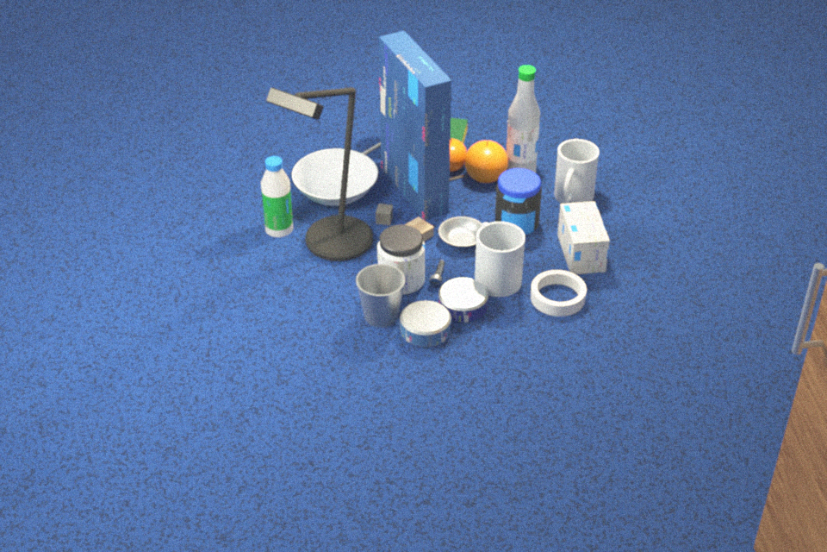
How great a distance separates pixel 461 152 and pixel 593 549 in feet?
3.06

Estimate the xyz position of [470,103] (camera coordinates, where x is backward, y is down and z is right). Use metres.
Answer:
(-2.714, -0.363, 0.121)

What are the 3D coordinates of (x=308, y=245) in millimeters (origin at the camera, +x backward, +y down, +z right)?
(-2329, -56, -190)

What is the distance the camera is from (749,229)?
2.39m

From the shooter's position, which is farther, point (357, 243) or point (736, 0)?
point (736, 0)

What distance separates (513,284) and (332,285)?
318 mm

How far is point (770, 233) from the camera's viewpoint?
2.38 metres

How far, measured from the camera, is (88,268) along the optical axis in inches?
90.59

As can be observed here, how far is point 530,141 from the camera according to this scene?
2.45 metres

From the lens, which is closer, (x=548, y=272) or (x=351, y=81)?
(x=548, y=272)

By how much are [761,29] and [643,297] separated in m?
1.01

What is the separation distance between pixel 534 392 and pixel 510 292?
9.44 inches

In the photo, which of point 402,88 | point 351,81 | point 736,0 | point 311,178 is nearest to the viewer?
point 402,88

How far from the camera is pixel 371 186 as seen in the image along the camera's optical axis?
7.958 feet

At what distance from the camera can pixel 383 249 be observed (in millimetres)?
2197

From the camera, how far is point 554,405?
80.43 inches

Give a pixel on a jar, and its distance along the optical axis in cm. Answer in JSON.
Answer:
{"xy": [404, 254], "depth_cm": 218.5}

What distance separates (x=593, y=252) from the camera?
2.26 meters
